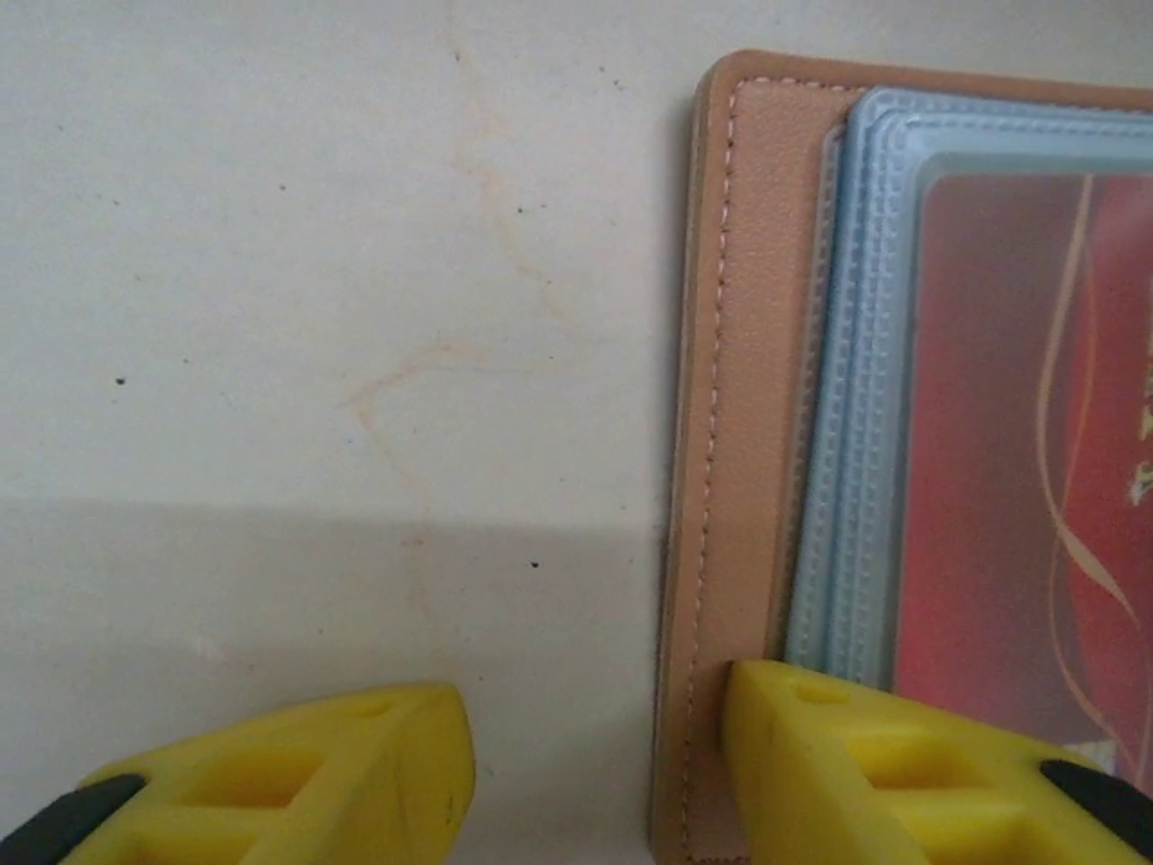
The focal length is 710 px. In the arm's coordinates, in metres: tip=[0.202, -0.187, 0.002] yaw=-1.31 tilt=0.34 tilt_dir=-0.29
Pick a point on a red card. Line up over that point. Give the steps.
Red card: pixel (1027, 575)
Going straight down, the gripper lands at: (589, 695)
Offset right in the picture ≈ 0.049 m
Offset up in the picture ≈ 0.019 m
Picture right, in the arm's axes = (cos(yaw), sin(yaw)) = (cos(-1.31), sin(-1.31)) = (0.258, -0.966)
Picture up, in the arm's axes = (-sin(yaw), cos(yaw)) = (0.966, 0.258)
Move = offset right × picture right + offset up × picture up = 0.049 × (0.258, -0.966) + 0.019 × (0.966, 0.258) = (0.031, -0.042) m
New position = tip + move = (0.202, -0.187) + (0.031, -0.042) = (0.233, -0.229) m
Length of the move = √(0.031² + (-0.042)²) = 0.052 m
Lined up to begin with (within 0.02 m)? 0.052 ≥ 0.02, so no
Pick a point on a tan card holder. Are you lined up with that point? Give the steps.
Tan card holder: pixel (770, 109)
Going straight down, the gripper lands at: (589, 695)
Offset right in the picture ≈ 0.016 m
Offset up in the picture ≈ 0.069 m
Picture right, in the arm's axes = (cos(yaw), sin(yaw)) = (cos(-1.31), sin(-1.31)) = (0.258, -0.966)
Picture up, in the arm's axes = (-sin(yaw), cos(yaw)) = (0.966, 0.258)
Move = offset right × picture right + offset up × picture up = 0.016 × (0.258, -0.966) + 0.069 × (0.966, 0.258) = (0.071, 0.002) m
New position = tip + move = (0.202, -0.187) + (0.071, 0.002) = (0.273, -0.185) m
Length of the move = √(0.071² + 0.002²) = 0.071 m
Lined up (within 0.02 m)? 0.071 ≥ 0.02, so no
